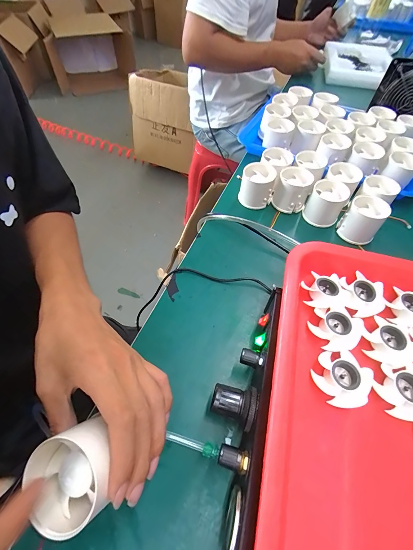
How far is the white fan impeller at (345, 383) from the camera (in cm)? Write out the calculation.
Edges: (310, 375), (373, 375)
Actual size ~ 5.2 cm
Apparent size = 373 - 310 = 63 px
Focal length ~ 260 px
Depth = focal length * actual size / apparent size = 260 * 5.2 / 63 = 21.5 cm
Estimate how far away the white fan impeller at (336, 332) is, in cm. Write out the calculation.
Edges: (308, 329), (365, 329)
Actual size ~ 5.3 cm
Apparent size = 365 - 308 = 57 px
Depth = focal length * actual size / apparent size = 260 * 5.3 / 57 = 24.2 cm
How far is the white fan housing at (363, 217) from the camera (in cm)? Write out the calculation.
Edges: (378, 197), (346, 242)
Actual size ~ 8.2 cm
Apparent size = sqrt((378 - 346)**2 + (242 - 197)**2) = 55 px
Depth = focal length * actual size / apparent size = 260 * 8.2 / 55 = 38.8 cm
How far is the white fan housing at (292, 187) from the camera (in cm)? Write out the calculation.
Edges: (301, 167), (283, 213)
Actual size ~ 8.0 cm
Apparent size = sqrt((301 - 283)**2 + (213 - 167)**2) = 49 px
Depth = focal length * actual size / apparent size = 260 * 8.0 / 49 = 42.4 cm
